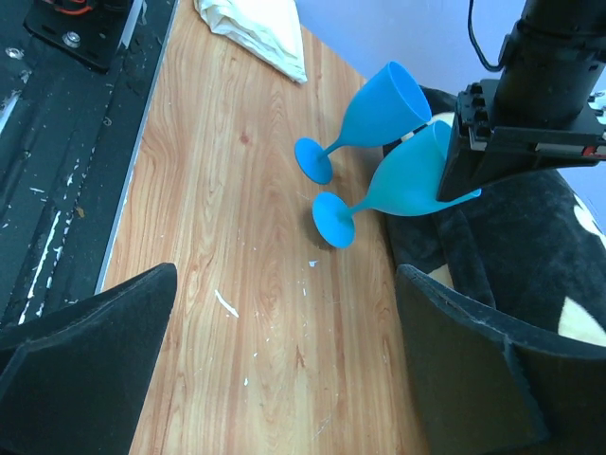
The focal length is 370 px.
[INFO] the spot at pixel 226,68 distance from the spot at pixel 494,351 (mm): 489
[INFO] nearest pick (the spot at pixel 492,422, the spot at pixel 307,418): spot at pixel 492,422
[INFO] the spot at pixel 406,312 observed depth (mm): 135
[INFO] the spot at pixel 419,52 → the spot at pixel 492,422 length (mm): 848
